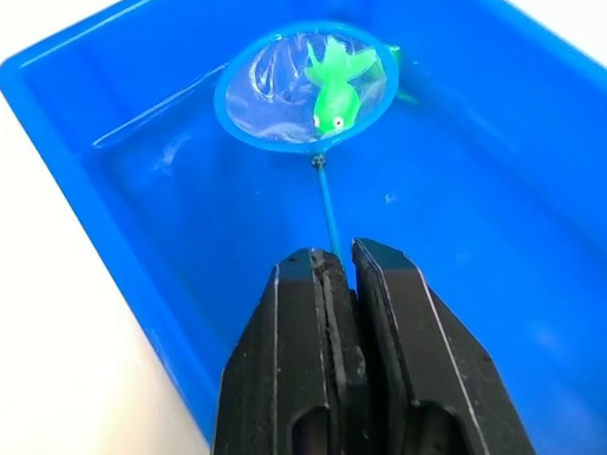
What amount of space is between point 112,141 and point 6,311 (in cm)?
9.4

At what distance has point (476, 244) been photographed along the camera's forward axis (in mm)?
195

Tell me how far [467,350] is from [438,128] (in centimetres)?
17.7

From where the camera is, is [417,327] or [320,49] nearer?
[417,327]

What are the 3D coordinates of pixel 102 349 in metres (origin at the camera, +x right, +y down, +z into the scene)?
(-0.087, 0.053, 0.200)

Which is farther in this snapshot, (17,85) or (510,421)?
(17,85)

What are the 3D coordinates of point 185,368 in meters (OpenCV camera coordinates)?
(-0.031, 0.037, 0.122)

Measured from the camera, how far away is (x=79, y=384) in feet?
0.639

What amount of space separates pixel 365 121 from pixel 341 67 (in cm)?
2.5

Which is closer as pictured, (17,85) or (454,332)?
(454,332)

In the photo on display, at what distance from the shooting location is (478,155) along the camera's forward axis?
212mm

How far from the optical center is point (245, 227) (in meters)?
0.207

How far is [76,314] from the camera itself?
206 millimetres

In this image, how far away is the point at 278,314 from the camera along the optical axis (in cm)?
6.7

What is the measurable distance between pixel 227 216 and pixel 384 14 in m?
0.127

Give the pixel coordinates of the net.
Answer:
(302,85)

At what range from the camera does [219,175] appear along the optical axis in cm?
22.0

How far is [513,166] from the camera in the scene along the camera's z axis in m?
0.205
